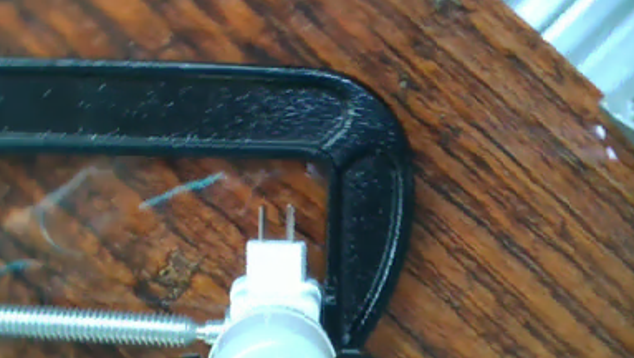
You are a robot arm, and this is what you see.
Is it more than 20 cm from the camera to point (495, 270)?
Yes.

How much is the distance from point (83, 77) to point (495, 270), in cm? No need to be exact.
22 cm.

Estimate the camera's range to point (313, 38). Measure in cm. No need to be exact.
36 cm.

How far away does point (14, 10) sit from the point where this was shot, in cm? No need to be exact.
35 cm.

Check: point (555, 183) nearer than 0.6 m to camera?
Yes.

